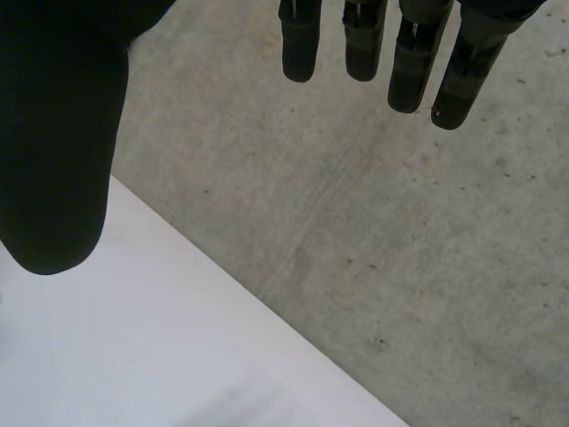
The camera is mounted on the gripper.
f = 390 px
1. Work out how far point column 237, row 287 is from the camera's viewpoint. Answer in m.
About 0.687 meters from the camera.
2. camera to point column 397, row 396 distance pls
Answer in m.
Around 0.595 meters.
3. How far does point column 212, row 238 lie from the point of view of this shot, in m?
About 0.749 meters from the camera.
